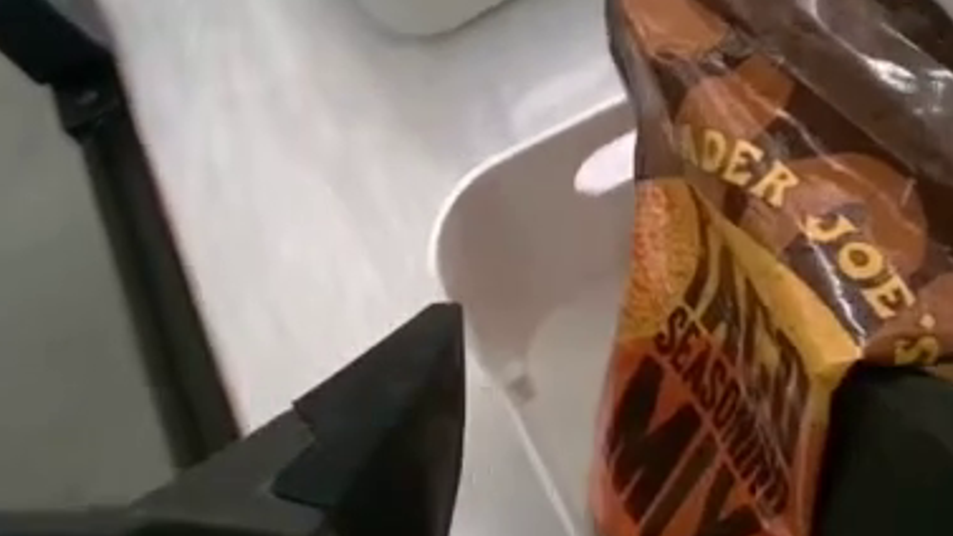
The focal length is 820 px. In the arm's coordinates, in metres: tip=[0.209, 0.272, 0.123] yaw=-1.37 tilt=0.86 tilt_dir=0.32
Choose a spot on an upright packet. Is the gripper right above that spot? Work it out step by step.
Upright packet: at (736, 423)
Going straight down, the gripper lands at: (622, 338)
Offset right in the picture: about 0.013 m
Offset up in the picture: about -0.014 m
Picture right, in the arm's axes = (cos(yaw), sin(yaw)) = (cos(-1.37), sin(-1.37)) = (0.199, -0.980)
Picture up, in the arm's axes = (-sin(yaw), cos(yaw)) = (0.980, 0.199)
Move = offset right * picture right + offset up * picture up = 0.013 * (0.199, -0.980) + (-0.014) * (0.980, 0.199) = (-0.011, -0.016) m
New position = tip + move = (0.209, 0.272) + (-0.011, -0.016) = (0.198, 0.256) m
Length of the move = sqrt((-0.011)^2 + (-0.016)^2) = 0.019 m
Lined up (within 0.02 m)? 0.019 < 0.02, so yes
